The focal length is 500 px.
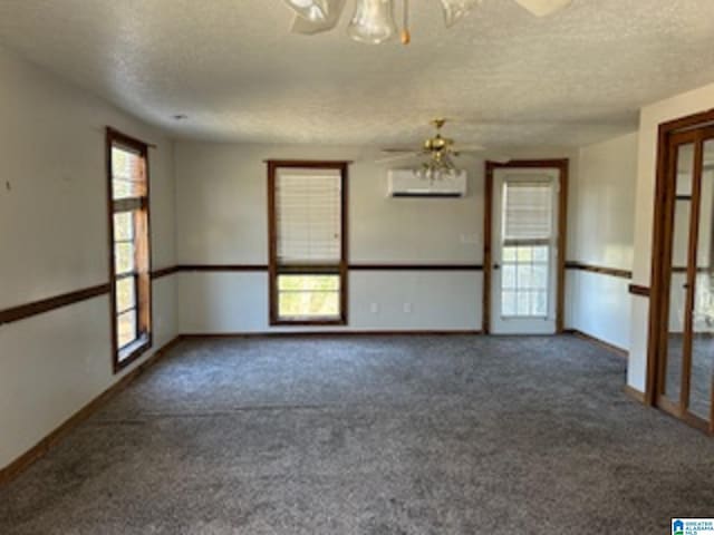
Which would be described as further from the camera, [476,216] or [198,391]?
[476,216]

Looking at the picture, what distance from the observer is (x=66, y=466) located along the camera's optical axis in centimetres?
283

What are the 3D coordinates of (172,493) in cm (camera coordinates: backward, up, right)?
(-255, -114, -93)

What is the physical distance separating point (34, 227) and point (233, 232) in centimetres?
305

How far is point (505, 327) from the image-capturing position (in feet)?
20.7

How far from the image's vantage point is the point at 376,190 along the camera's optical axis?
20.0 ft

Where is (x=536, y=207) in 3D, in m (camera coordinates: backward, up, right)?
(-6.23, 0.74, 2.21)

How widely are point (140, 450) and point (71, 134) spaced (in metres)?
2.15

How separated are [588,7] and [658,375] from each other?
281cm

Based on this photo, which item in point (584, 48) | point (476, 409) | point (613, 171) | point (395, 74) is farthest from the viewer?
point (613, 171)

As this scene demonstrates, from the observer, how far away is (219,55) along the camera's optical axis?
9.07ft

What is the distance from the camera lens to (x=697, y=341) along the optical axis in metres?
3.47

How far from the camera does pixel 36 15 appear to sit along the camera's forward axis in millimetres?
2256

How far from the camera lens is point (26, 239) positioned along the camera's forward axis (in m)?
2.90

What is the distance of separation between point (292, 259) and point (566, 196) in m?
3.44

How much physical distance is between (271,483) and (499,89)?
9.45ft

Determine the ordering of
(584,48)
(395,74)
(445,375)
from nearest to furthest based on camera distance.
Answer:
(584,48) → (395,74) → (445,375)

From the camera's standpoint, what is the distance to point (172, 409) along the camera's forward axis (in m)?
3.70

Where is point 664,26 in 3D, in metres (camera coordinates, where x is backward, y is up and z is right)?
(-2.34, 1.12, 1.42)

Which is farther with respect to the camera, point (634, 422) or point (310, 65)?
point (634, 422)

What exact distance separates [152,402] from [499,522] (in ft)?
8.83

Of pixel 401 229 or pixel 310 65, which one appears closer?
pixel 310 65

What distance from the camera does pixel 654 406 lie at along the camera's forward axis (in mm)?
3768
